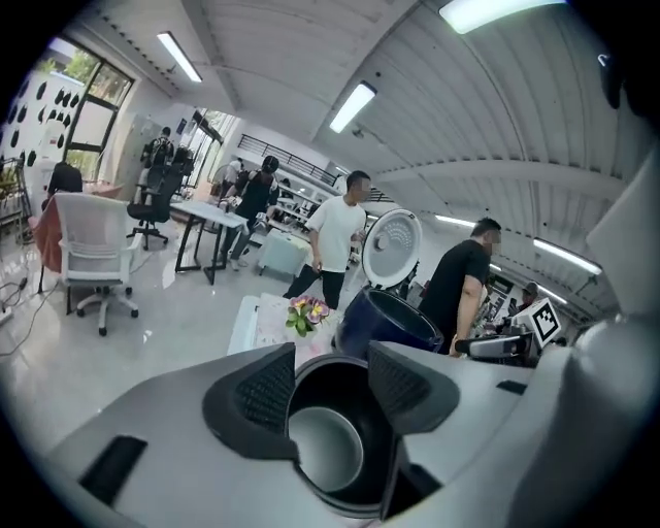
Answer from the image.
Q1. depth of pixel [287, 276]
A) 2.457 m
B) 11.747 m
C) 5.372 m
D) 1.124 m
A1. A)

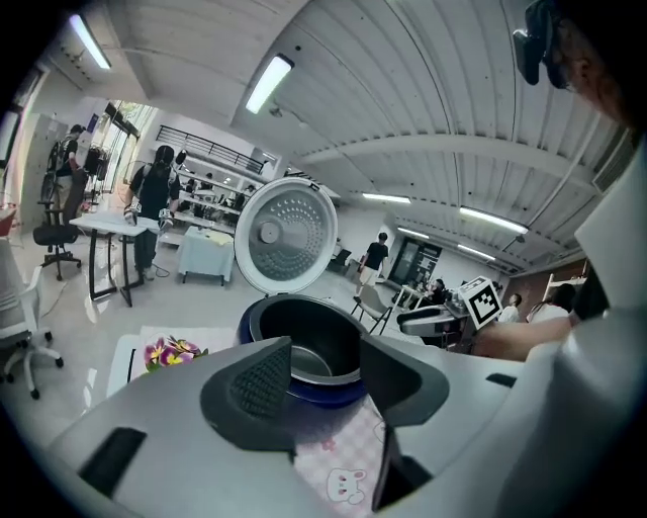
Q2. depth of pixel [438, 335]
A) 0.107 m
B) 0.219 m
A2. B)

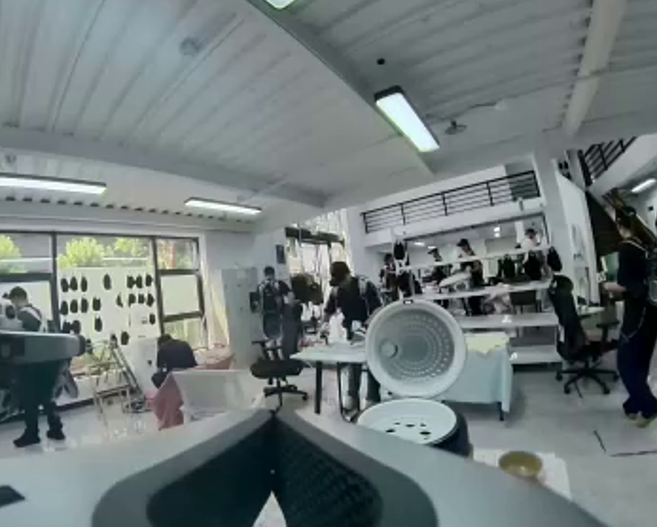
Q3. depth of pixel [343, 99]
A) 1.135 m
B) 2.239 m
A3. B)

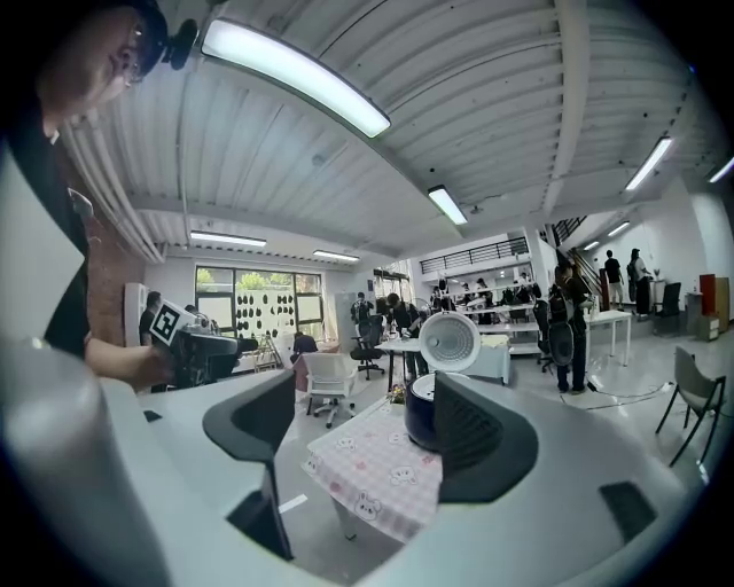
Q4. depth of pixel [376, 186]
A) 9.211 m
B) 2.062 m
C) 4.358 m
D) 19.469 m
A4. B)

